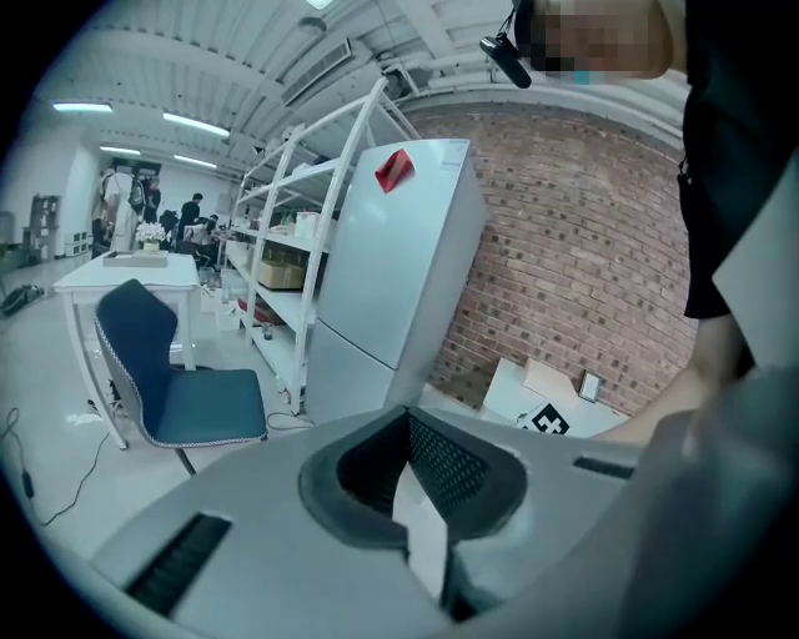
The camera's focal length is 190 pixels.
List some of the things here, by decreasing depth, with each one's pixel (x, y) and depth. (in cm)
1. brown cardboard box: [272, 275]; 116.8 cm
2. white metal shelf: [323, 185]; 105.3 cm
3. silver refrigerator: [398, 265]; 63.2 cm

